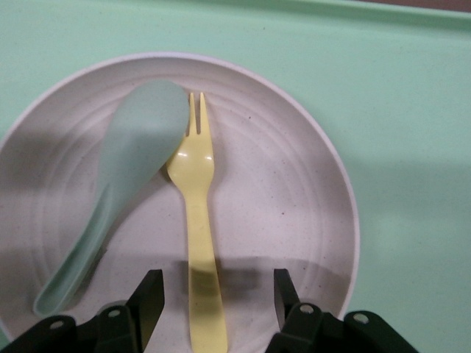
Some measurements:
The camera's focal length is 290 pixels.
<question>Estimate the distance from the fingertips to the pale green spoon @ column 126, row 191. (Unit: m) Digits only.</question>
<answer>0.073</answer>
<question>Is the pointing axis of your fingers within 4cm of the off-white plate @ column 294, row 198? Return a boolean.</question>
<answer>False</answer>
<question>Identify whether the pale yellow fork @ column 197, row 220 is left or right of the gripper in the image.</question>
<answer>left</answer>
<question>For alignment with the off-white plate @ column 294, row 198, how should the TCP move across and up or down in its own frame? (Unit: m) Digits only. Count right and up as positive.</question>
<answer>0.045, 0.046</answer>
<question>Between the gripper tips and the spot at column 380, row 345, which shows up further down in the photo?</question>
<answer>The spot at column 380, row 345</answer>
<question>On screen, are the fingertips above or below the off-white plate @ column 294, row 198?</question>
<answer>Below</answer>
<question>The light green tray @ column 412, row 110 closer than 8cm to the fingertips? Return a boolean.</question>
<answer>False</answer>
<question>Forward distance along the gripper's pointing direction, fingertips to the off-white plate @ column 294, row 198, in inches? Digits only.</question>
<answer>0.4</answer>
